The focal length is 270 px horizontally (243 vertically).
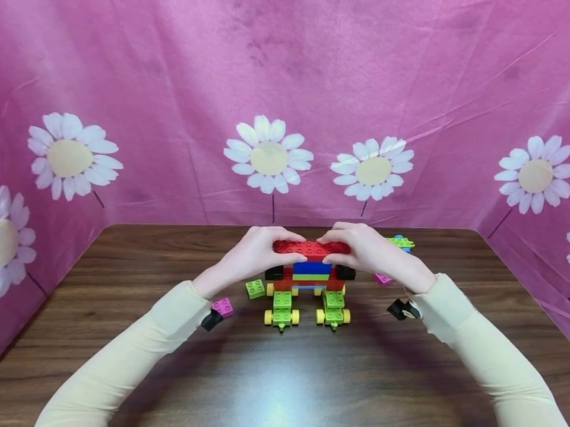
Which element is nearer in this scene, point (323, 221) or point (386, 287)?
point (386, 287)

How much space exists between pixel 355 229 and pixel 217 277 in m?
0.20

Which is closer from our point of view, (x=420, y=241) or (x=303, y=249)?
(x=303, y=249)

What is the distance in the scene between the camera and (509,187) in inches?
24.40

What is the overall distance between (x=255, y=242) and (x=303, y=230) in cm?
38.1

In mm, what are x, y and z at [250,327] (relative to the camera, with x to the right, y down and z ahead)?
(-61, 231, 507)

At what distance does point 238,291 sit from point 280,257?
0.672 feet

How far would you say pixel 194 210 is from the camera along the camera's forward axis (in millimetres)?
695

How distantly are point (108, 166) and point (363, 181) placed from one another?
1.791 feet

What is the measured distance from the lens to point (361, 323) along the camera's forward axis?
0.51m

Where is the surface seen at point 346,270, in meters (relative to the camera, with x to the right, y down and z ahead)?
(0.109, 0.113, 0.477)

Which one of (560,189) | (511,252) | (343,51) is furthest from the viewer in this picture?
(511,252)

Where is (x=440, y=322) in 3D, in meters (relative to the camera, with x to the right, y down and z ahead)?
(0.195, 0.151, 0.325)

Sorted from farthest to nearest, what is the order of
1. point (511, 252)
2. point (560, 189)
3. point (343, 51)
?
point (511, 252) → point (560, 189) → point (343, 51)

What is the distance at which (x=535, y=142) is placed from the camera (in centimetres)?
54.3

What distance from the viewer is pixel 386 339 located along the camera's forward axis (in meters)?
0.48

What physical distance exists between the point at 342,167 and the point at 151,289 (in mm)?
481

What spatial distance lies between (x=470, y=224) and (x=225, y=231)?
0.68 meters

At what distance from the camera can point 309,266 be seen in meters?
0.45

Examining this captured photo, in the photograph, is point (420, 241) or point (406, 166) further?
point (420, 241)

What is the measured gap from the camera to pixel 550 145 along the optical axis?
1.697 feet

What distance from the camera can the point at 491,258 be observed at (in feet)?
2.15

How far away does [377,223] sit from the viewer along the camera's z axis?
72.6cm
